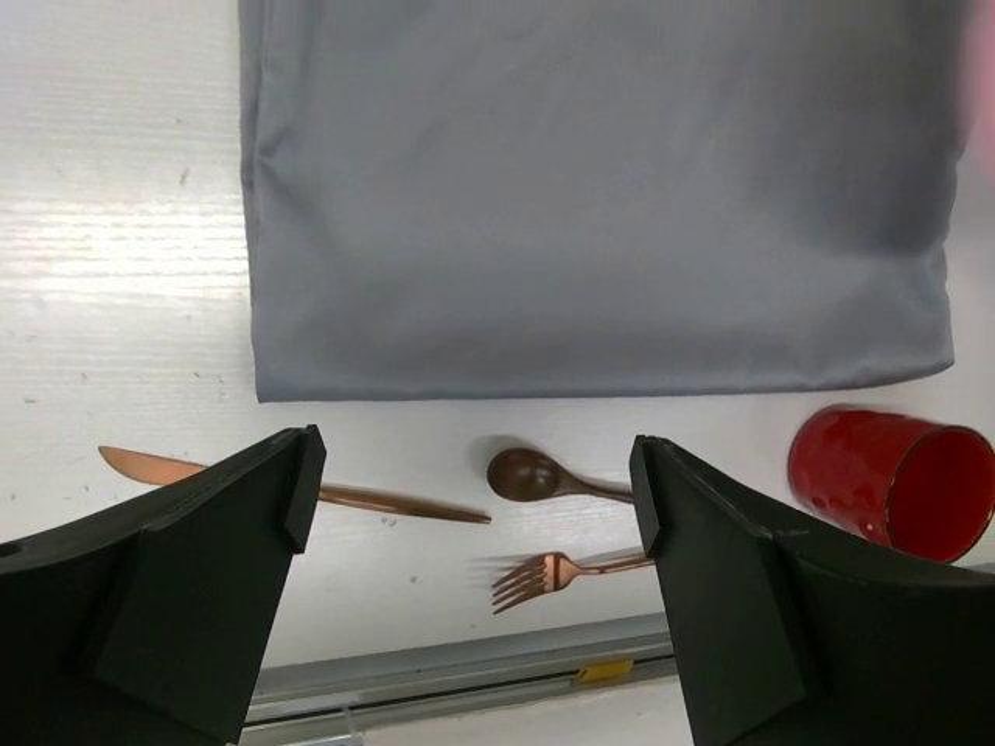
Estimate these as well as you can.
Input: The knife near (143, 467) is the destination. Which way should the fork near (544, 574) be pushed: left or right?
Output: left
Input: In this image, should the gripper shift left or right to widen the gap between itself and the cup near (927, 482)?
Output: left
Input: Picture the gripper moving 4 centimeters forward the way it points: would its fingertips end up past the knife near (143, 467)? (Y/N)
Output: N.
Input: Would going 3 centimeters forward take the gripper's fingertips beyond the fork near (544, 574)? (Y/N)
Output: N.
